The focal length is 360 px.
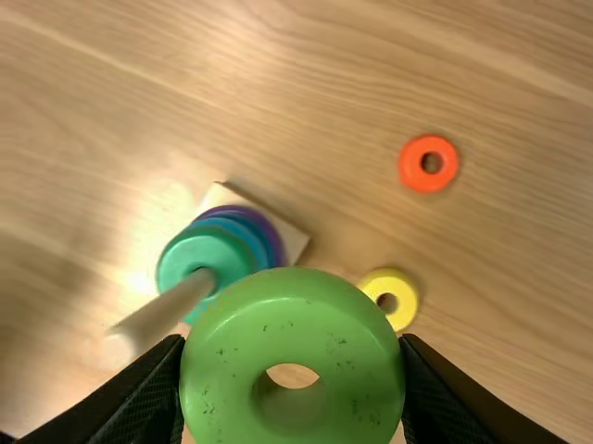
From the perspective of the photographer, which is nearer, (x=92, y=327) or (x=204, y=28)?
(x=204, y=28)

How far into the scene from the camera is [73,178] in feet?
0.980

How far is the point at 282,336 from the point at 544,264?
28.4 cm

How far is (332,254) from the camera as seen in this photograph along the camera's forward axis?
289mm

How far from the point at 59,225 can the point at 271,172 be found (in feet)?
0.613

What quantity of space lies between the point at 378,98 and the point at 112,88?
21.3 cm

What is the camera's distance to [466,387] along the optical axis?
0.209ft

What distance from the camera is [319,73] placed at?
0.911 feet

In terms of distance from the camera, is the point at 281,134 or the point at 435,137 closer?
the point at 435,137

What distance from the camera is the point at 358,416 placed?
79 millimetres

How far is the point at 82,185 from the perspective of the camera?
0.980ft

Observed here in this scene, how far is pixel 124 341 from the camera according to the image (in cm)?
10.9

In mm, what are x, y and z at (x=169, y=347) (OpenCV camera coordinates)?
(-28, 29, 84)

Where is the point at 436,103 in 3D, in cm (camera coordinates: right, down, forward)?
(11.2, -9.2, 27.3)

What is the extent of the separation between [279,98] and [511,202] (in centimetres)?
19.8

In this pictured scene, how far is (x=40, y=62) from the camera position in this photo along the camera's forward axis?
29.3 centimetres

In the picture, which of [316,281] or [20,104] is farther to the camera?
[20,104]
